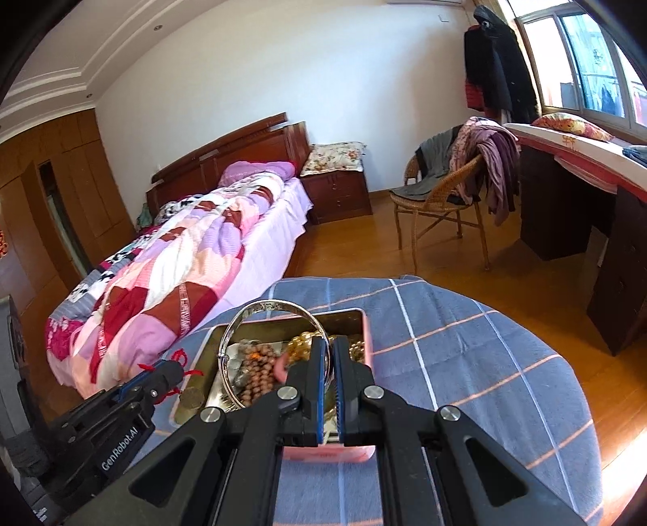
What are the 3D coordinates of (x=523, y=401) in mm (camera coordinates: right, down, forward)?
(174, 108, 148)

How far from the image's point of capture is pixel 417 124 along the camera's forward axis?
1.83 metres

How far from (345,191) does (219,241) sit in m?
1.34

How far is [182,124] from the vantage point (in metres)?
1.97

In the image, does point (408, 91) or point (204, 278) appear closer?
point (204, 278)

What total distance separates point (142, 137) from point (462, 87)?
352.5 centimetres

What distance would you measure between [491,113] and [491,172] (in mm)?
1300

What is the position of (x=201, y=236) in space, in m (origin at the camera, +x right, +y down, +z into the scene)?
(-0.473, -0.159, 0.850)

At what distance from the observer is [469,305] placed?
25.9 cm

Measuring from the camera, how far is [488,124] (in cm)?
71.5

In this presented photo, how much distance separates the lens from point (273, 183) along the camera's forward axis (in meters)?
1.53

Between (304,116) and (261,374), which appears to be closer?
(261,374)

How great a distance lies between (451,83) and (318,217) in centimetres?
184.6

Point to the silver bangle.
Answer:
[243,324]

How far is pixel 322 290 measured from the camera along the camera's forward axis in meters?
0.36

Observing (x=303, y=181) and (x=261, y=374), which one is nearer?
(x=261, y=374)

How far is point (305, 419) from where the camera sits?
0.07 m

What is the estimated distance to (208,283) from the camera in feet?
2.27
